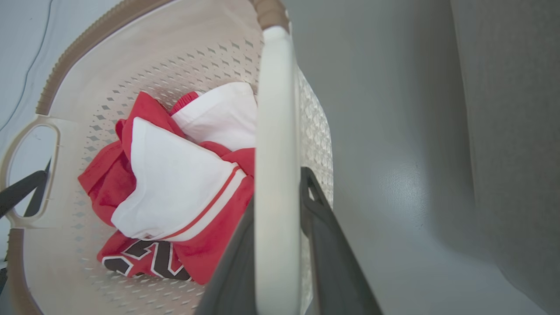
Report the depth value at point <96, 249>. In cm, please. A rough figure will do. approximately 23 cm
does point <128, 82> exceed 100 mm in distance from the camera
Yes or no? yes
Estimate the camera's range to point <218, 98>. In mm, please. approximately 207 mm
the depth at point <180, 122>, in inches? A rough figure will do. approximately 9 in
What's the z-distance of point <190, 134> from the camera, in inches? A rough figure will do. approximately 9 in
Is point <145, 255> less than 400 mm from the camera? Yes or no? yes
